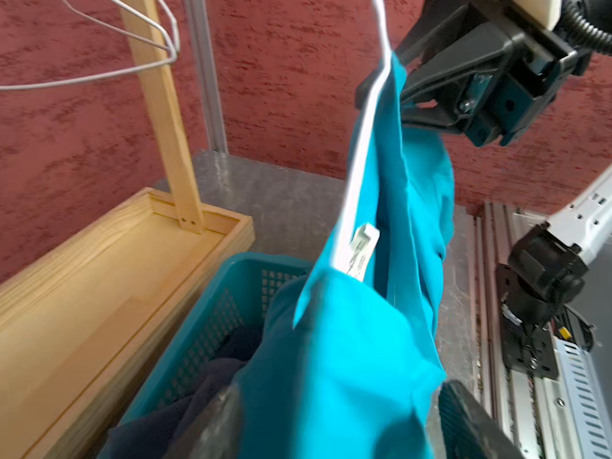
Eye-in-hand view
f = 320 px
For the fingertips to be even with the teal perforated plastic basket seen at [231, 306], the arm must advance 0.271 m.
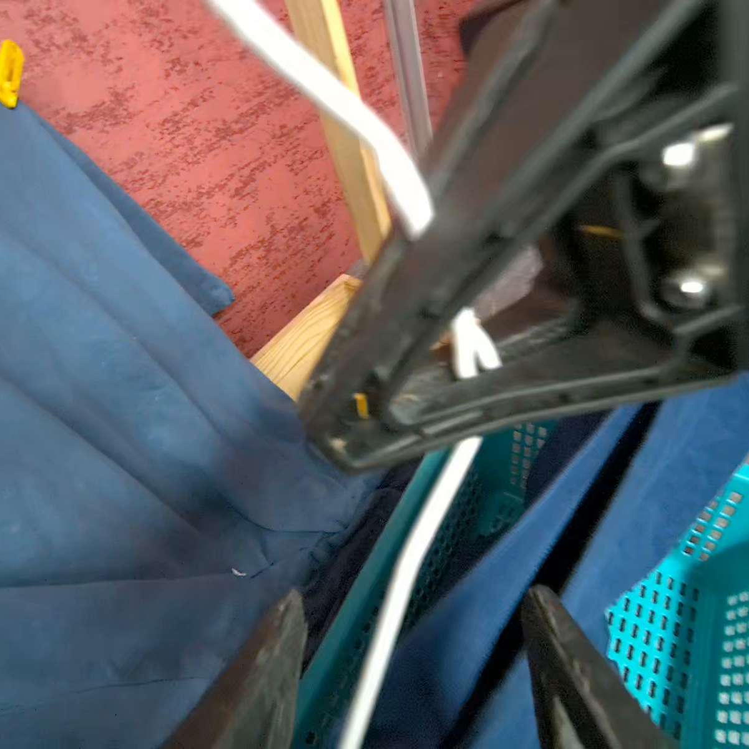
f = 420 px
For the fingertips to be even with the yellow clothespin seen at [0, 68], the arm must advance 0.282 m.
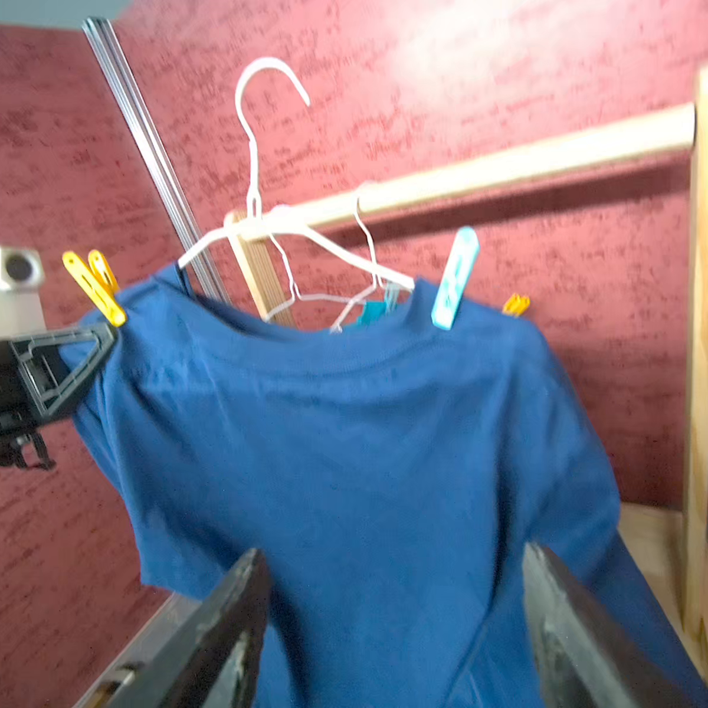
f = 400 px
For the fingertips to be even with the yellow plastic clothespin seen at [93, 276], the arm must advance 0.228 m.
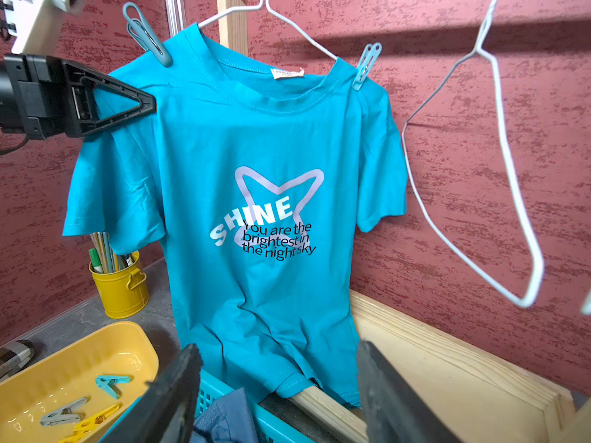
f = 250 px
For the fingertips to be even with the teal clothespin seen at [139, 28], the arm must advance 0.249 m.
